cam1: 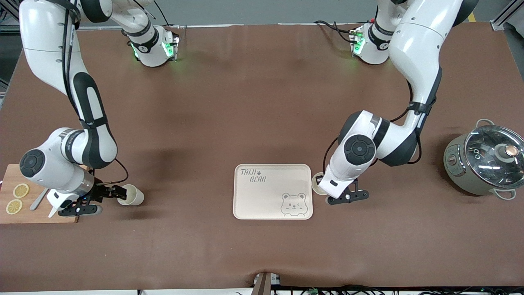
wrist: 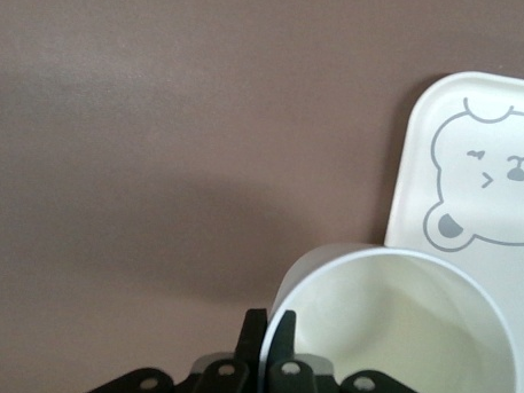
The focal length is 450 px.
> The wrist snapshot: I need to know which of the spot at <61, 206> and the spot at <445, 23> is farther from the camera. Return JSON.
{"result": "spot at <61, 206>"}
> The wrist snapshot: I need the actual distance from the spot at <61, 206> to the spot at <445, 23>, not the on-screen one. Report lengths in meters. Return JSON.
{"result_m": 0.25}
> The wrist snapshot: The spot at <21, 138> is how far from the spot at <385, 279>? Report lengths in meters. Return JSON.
{"result_m": 0.23}
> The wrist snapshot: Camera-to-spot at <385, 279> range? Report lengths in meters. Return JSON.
{"result_m": 0.20}
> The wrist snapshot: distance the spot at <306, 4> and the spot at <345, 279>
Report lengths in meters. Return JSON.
{"result_m": 0.15}
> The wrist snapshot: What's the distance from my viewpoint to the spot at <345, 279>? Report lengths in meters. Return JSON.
{"result_m": 0.20}
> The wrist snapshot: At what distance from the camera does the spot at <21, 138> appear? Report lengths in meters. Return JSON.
{"result_m": 0.28}
